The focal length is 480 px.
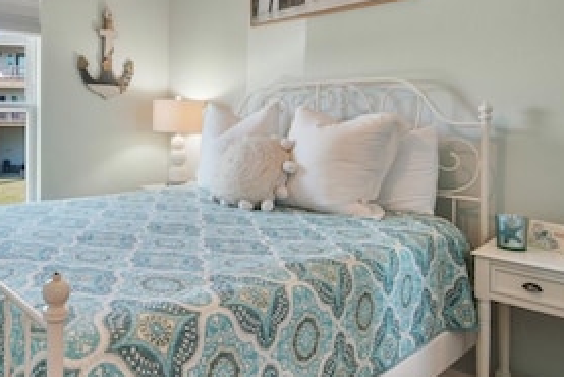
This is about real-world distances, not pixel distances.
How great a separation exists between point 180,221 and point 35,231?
595 millimetres

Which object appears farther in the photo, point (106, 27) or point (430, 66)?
point (106, 27)

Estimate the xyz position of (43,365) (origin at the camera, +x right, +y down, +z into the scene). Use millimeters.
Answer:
(-451, 337, 870)

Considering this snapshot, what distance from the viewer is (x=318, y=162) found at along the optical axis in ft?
7.56

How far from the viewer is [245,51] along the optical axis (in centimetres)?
325

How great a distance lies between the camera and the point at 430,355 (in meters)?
2.09

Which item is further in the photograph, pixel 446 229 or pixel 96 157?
pixel 96 157

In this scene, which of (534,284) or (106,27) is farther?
(106,27)

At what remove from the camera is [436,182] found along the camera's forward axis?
98.1 inches

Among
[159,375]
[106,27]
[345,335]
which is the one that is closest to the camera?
[159,375]

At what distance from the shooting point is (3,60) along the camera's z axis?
9.15 feet

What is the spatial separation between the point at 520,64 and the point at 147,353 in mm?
2052

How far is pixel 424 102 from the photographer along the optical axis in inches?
103

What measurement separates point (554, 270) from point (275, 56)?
5.82ft

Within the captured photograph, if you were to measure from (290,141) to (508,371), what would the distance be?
131 cm

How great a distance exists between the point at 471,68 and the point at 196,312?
1899mm

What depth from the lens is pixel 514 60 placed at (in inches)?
94.1

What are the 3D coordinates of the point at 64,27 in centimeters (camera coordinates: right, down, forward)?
(-147, -109, 293)

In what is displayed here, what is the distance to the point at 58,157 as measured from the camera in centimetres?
301

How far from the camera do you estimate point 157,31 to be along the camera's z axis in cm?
360

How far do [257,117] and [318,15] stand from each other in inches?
28.4

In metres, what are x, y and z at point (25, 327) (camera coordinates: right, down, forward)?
(-0.46, 0.25, 0.81)

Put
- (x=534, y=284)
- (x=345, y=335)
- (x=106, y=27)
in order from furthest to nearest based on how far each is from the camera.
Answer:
(x=106, y=27)
(x=534, y=284)
(x=345, y=335)
